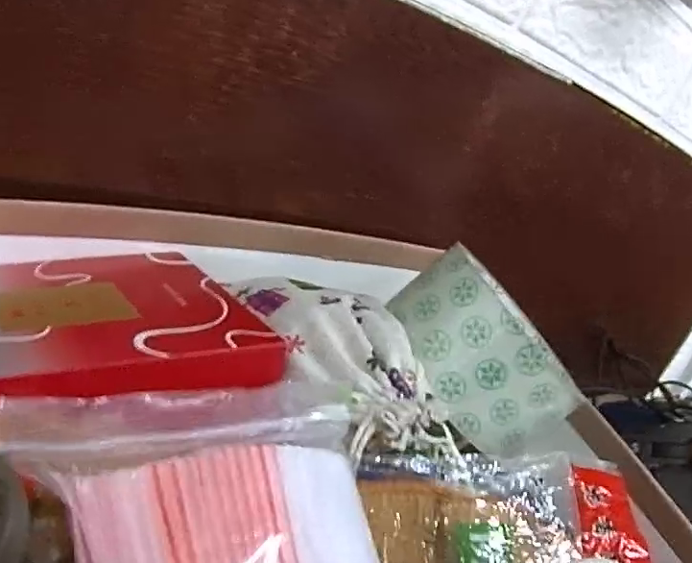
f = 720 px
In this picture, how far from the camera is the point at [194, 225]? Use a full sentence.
In this image, the depth of the point at [194, 225] is roughly 32 cm.
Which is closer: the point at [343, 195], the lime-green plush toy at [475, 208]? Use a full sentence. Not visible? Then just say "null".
null
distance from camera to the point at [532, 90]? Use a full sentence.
Along the camera's viewing axis, the point at [532, 90] is 38 cm out.
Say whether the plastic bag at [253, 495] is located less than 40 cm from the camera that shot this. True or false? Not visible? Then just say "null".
true
